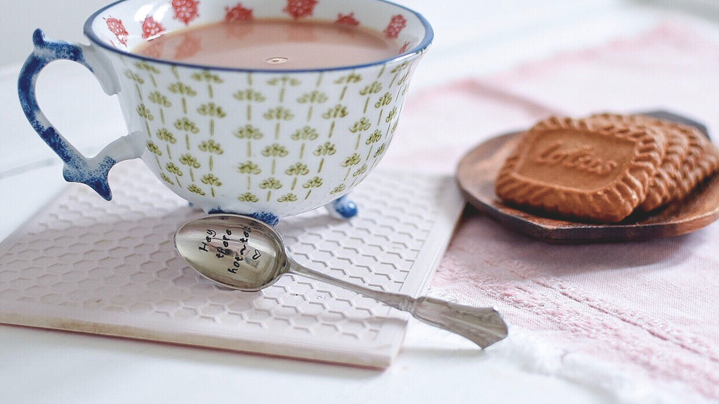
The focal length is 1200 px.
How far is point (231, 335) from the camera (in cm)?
39.2
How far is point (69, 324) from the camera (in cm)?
40.0
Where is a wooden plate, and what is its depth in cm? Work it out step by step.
Pixel: (574, 230)
Endpoints: (458, 184), (716, 218)
Span in the image = sqrt((716 - 458)^2 + (218 - 184)^2) = 260 px
Real span ≈ 10.1 cm
Distance = focal length * real span / span in the image = 1200 * 10.1 / 260 = 46.6 cm
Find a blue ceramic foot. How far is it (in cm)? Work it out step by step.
Pixel: (254, 215)
Endpoints: (207, 211), (279, 219)
Span in the image = sqrt((279 - 207)^2 + (219 - 211)^2) = 72 px
Real span ≈ 2.6 cm
Distance = focal length * real span / span in the image = 1200 * 2.6 / 72 = 43.3 cm
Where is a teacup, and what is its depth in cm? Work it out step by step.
Pixel: (238, 107)
Endpoints: (21, 95), (401, 107)
Span in the image = sqrt((401 - 21)^2 + (107 - 95)^2) = 380 px
Real span ≈ 12.9 cm
Distance = focal length * real span / span in the image = 1200 * 12.9 / 380 = 40.7 cm
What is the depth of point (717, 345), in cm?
40.1
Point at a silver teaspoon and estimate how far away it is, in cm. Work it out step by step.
Pixel: (270, 260)
Endpoints: (174, 234), (507, 334)
Span in the image = sqrt((507 - 174)^2 + (334 - 234)^2) = 348 px
Real span ≈ 12.1 cm
Distance = focal length * real span / span in the image = 1200 * 12.1 / 348 = 41.7 cm
